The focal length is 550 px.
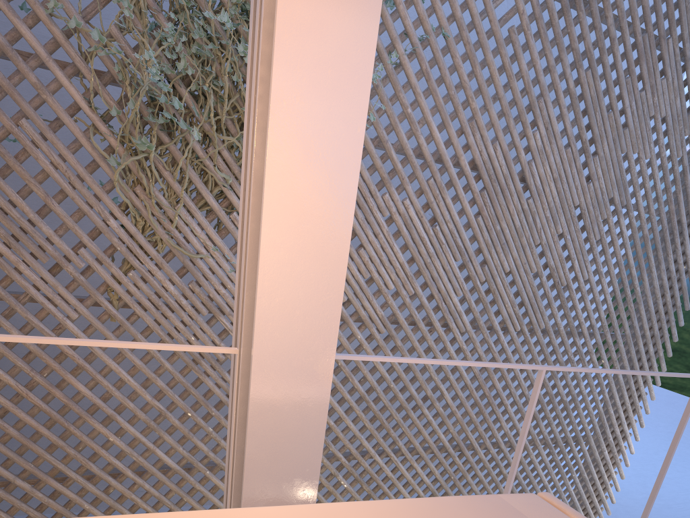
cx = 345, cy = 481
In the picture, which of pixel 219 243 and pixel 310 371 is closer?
pixel 310 371

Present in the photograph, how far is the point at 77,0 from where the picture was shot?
2.84 m

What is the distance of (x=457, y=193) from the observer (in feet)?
8.98

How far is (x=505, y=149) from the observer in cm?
274

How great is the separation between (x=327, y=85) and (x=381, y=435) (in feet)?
12.8

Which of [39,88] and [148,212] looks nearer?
[39,88]

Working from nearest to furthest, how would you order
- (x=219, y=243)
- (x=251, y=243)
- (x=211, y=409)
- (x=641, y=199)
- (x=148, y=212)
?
(x=251, y=243) < (x=148, y=212) < (x=219, y=243) < (x=211, y=409) < (x=641, y=199)

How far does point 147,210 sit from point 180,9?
0.66 meters

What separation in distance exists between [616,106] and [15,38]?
2811 mm

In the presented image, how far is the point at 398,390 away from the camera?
121 inches

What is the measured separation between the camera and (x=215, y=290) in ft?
8.00

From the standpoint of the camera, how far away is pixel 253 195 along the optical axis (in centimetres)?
89

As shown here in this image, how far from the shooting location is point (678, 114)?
3.17 metres

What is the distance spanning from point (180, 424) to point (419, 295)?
1.38 m

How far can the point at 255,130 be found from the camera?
0.86 m

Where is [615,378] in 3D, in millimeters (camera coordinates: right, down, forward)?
(1961, -749, 4020)

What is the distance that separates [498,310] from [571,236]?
0.58m

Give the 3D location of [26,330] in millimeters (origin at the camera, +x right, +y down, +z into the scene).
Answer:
(-1241, -589, 2161)

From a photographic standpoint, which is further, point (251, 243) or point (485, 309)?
point (485, 309)

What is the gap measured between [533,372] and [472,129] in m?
1.50

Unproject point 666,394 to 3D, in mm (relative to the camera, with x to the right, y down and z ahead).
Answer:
(6454, -1748, 11122)

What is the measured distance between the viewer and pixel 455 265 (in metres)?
2.89

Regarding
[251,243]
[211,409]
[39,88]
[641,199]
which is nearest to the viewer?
[251,243]
